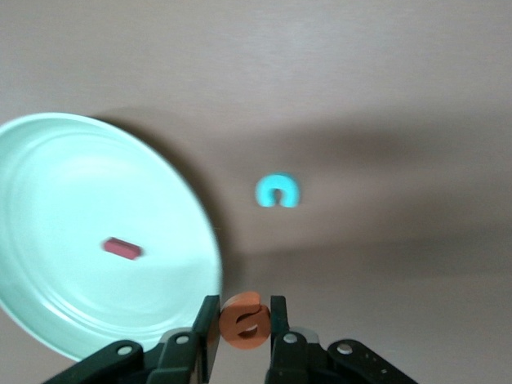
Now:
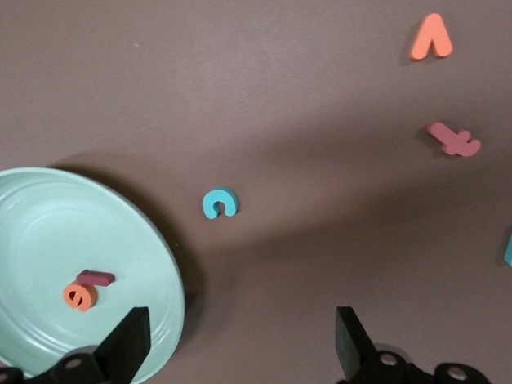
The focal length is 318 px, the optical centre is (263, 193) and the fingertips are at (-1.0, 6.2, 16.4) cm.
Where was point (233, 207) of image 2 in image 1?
[292, 198]
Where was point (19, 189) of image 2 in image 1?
[58, 136]
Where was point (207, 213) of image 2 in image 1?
[261, 200]
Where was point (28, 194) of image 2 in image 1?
[66, 144]
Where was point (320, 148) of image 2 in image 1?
[410, 148]
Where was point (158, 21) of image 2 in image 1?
out of view
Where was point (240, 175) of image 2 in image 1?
[309, 163]
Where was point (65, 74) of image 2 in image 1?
[127, 11]
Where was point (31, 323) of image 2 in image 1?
[47, 285]
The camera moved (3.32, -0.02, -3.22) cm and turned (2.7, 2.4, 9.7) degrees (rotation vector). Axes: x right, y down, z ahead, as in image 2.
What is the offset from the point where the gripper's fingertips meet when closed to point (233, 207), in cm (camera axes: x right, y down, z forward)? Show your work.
Same point in image 1: (292, 198)
Lens distortion: small
Without the rotation = (292, 198) rotated by (-2.7, -2.4, -9.7) degrees = (280, 209)
Shift in x = 280 - 233 = 47 px
Pixels from centre = 280 - 263 = 17 px
Depth = (focal length × move right - pixels from centre × move ahead) / shift = (318 × 3.32 - 17 × (-3.22)) / 47 = (1055.76 - (-54.74)) / 47 = 1110.5 / 47 = 23.6 cm
Right of the camera = (x - centre x) × depth / focal length = (233 - 263) × 23.6 / 318 = -2.2 cm
Down from the camera = (y - centre y) × depth / focal length = (207 - 193) × 23.6 / 318 = 1.0 cm
From the fingertips = (right, down, depth) - fingertips = (-2.2, 1.0, 23.6) - (-1.0, 6.2, 16.4) = (-1.2, -5.2, 7.2) cm
Between the fingers? no
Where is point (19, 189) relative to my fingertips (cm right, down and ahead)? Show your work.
Same point in image 1: (58, 136)
Lens distortion: small, but the point shifts too little to triangulate reliably
Depth by eye ≈ 23.8 cm
Right of the camera ≈ -18.6 cm
Down from the camera ≈ -0.4 cm
From the fingertips = (right, down, depth) - fingertips = (-18.6, -0.4, 23.8) - (-1.0, 6.2, 16.4) = (-17.6, -6.6, 7.4) cm
Between the fingers? no
